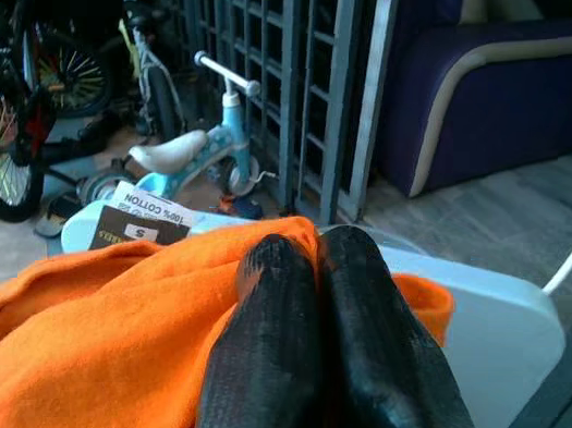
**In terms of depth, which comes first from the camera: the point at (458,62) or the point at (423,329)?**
The point at (423,329)

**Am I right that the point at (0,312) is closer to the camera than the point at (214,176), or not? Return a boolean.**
True

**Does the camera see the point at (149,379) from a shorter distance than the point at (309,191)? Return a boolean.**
True

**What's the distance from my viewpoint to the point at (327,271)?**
Roughly 0.08 m

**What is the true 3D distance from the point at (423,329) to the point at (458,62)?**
Roughly 1.26 m

